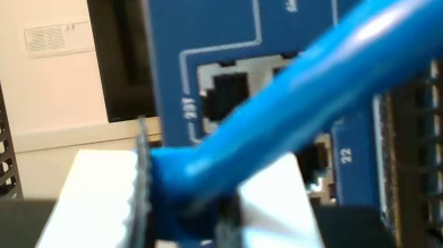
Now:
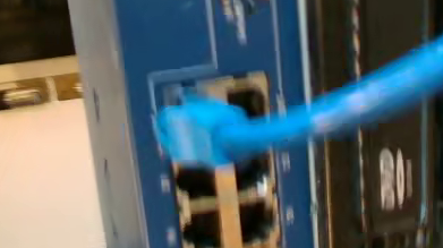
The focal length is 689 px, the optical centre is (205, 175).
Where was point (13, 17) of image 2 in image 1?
hidden
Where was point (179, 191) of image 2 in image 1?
moved
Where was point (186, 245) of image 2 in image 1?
moved
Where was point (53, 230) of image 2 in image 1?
out of view
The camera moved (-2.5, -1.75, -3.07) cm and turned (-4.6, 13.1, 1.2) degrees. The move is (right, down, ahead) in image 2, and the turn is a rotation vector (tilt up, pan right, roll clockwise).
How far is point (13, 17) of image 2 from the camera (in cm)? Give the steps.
Match in image 1: hidden, so can't triangulate
Depth ≈ 255.8 cm
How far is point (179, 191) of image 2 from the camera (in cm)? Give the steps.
Match in image 1: it moved, so can't triangulate
Depth ≈ 17.3 cm
